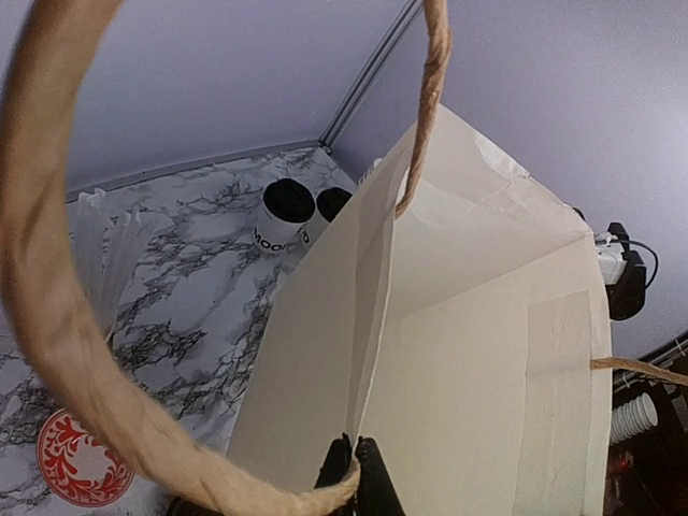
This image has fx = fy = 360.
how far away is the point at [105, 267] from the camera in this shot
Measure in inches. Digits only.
11.9

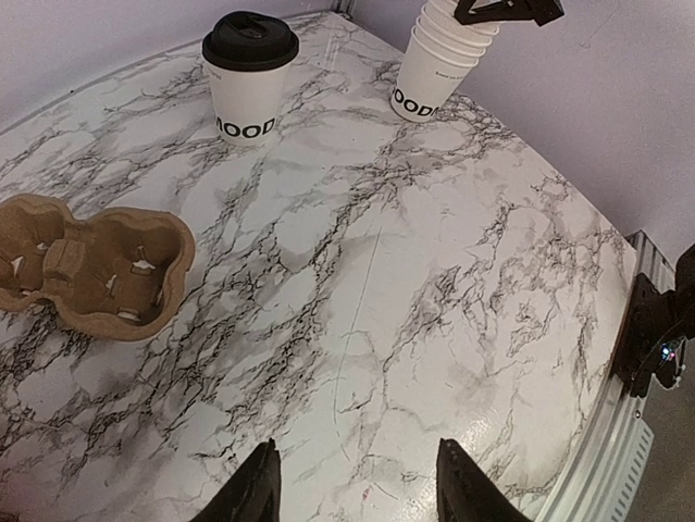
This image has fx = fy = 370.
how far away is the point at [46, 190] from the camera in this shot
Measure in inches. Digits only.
11.3

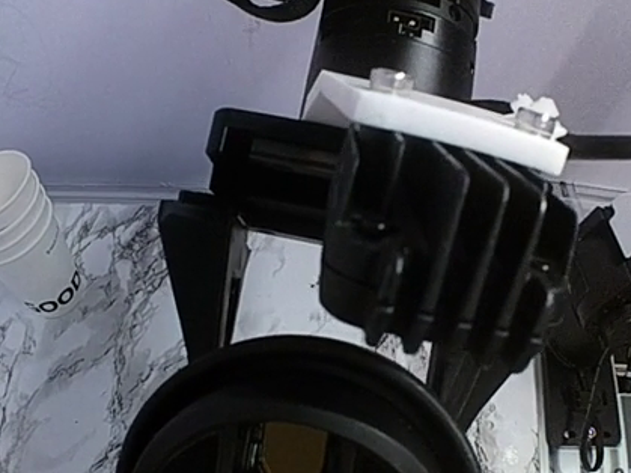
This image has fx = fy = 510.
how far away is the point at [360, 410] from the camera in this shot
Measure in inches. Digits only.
3.7

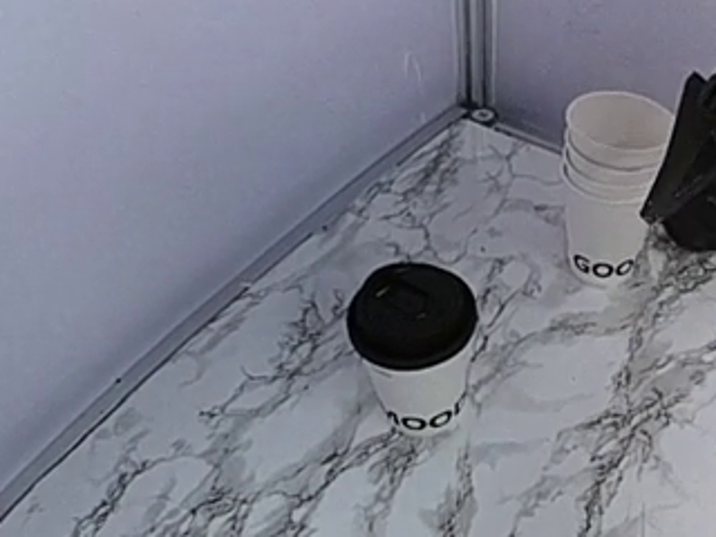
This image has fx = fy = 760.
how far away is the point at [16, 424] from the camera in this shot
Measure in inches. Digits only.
23.7

